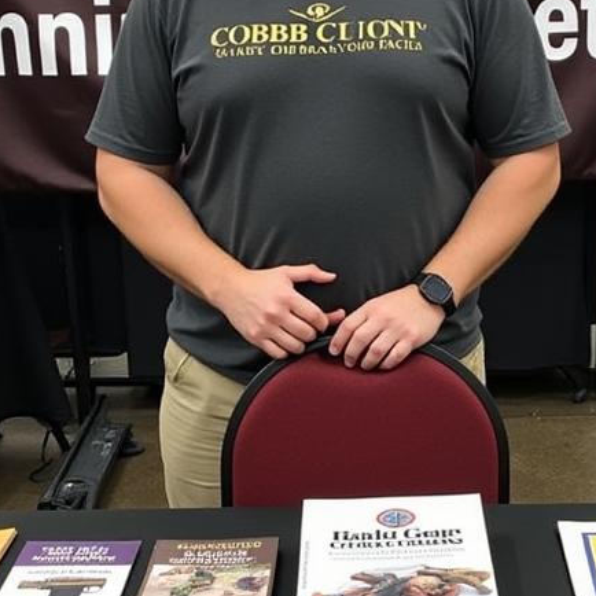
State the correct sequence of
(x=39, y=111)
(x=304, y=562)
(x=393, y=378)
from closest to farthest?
(x=304, y=562) < (x=393, y=378) < (x=39, y=111)

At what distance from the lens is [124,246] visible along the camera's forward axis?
3540mm

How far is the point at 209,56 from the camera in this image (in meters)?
1.70

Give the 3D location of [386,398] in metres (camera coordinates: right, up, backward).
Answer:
(0.11, -0.13, -1.62)

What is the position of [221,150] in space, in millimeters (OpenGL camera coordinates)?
(-102, 199, -1732)

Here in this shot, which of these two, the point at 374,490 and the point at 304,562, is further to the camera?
the point at 374,490

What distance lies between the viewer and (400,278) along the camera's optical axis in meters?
1.74

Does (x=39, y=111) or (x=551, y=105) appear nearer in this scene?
(x=551, y=105)

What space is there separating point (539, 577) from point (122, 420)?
2420mm

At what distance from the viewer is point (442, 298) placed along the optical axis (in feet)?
5.48

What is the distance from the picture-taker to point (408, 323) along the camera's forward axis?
1619 mm

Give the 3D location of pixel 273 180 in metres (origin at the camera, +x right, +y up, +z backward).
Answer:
(-0.03, 0.16, -1.70)

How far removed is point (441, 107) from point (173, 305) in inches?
20.4

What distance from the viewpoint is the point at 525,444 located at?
3.33 metres

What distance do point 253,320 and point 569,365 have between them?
2174 mm

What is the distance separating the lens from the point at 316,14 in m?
1.68

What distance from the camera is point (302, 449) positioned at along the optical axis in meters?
1.63

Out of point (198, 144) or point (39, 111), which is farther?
point (39, 111)

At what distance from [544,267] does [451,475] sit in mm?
1994

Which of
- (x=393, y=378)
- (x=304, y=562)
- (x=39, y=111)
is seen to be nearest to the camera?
(x=304, y=562)

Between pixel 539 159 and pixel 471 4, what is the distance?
23 centimetres

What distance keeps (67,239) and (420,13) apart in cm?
190

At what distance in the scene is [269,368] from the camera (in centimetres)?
163
